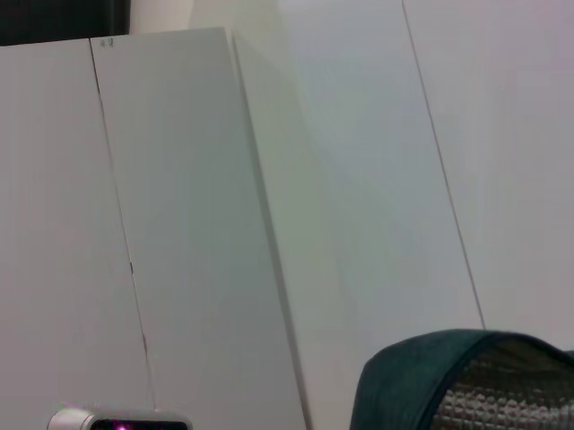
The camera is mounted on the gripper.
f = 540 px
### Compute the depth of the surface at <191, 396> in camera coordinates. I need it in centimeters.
142.0 cm

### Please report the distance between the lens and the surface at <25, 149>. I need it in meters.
1.426 m

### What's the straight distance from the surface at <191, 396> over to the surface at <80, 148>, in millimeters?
716 mm

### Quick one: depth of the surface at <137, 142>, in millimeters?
1479 mm

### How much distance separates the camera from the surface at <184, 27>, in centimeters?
203.9 cm

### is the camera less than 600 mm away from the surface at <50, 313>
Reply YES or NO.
NO

